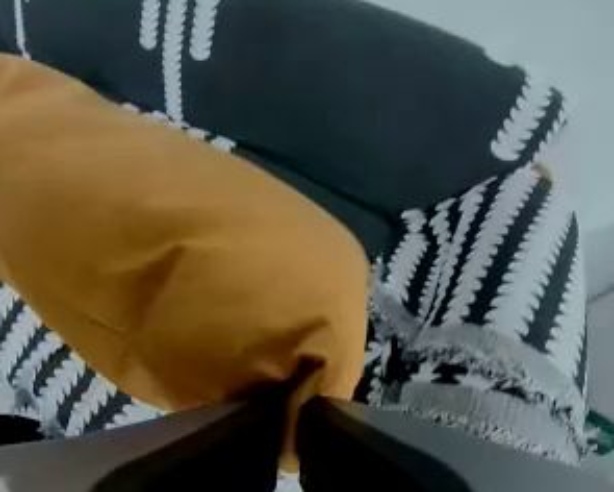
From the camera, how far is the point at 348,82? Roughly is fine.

That's 45 centimetres.

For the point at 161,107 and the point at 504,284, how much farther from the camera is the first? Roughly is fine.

The point at 161,107 is farther by 31 centimetres.

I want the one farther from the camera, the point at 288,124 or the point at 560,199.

The point at 288,124 is the more distant one.

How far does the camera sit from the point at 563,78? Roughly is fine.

I'd estimate 37 centimetres.

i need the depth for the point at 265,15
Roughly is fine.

Somewhere near 43 centimetres.

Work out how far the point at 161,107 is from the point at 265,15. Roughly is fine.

Best guess: 31 centimetres.

